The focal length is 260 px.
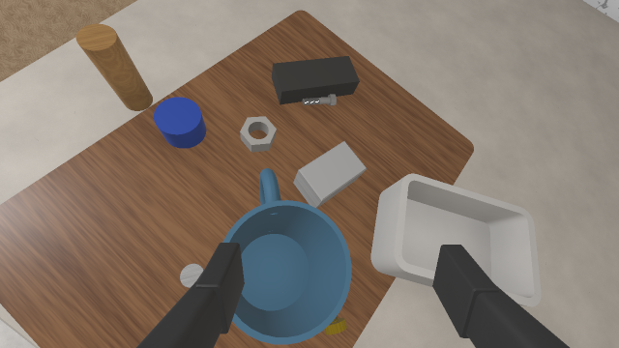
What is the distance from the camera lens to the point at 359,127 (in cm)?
31.7

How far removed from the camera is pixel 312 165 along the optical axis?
24.4 centimetres

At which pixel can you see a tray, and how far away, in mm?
[455, 222], 291 mm

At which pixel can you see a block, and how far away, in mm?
(329, 174), 244 mm

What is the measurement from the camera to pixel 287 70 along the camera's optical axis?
297mm

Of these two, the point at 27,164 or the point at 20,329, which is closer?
the point at 20,329

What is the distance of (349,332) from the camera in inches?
9.27

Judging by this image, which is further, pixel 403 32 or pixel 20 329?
pixel 403 32

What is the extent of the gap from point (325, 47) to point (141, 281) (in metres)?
0.33

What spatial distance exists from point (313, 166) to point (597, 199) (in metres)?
0.39

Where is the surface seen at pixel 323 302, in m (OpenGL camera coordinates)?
(0.009, -0.078, -0.161)

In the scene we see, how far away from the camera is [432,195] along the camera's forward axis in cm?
26.9

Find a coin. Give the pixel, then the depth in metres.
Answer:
[191, 275], 0.226 metres

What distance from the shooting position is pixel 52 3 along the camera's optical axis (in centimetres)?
42.1

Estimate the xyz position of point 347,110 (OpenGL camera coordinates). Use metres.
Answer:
(0.047, 0.077, -0.322)

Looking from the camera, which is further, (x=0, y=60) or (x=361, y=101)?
(x=0, y=60)

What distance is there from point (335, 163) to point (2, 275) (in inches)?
10.97

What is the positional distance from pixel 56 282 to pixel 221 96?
218mm

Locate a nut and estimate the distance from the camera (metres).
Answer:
[259,126], 0.283 metres

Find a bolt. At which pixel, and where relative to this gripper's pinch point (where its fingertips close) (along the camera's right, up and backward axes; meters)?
(321, 101), offset (0.001, 0.126, -0.191)

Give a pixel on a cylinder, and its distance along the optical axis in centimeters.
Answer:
(180, 122), 24.5 centimeters

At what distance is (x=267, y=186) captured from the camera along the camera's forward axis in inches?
6.63

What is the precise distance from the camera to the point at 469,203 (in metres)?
0.27
